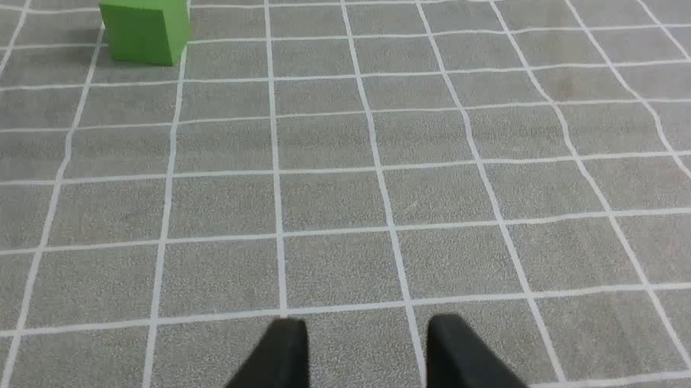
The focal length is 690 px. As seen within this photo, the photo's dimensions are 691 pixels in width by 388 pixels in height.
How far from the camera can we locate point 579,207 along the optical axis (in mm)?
319

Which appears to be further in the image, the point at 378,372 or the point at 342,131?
the point at 342,131

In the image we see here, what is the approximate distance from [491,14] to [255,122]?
0.593 feet

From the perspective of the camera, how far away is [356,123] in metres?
0.356

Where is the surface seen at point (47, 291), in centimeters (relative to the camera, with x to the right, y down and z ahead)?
(-11.7, 3.9, 27.4)

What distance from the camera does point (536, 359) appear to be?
26.1cm

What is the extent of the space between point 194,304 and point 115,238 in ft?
0.168

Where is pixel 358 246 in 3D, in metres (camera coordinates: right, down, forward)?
(0.006, 0.023, 0.296)

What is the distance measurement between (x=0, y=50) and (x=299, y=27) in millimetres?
169

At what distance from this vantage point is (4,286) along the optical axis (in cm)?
27.4

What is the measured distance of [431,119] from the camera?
361 mm

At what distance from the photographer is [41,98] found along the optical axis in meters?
0.360

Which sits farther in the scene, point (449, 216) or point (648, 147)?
point (648, 147)

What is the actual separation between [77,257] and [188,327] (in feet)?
0.199

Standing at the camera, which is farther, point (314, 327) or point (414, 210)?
point (414, 210)

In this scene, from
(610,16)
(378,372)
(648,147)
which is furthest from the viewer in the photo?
(610,16)

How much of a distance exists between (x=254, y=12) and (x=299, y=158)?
5.43 inches

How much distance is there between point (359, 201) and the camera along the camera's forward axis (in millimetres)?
316

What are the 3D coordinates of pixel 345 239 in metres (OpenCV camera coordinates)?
(0.000, 0.020, 0.299)

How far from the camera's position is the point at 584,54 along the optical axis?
411 millimetres

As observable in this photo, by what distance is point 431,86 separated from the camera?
1.255ft

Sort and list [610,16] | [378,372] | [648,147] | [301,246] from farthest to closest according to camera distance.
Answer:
[610,16]
[648,147]
[301,246]
[378,372]

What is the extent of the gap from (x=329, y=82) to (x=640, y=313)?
196 millimetres
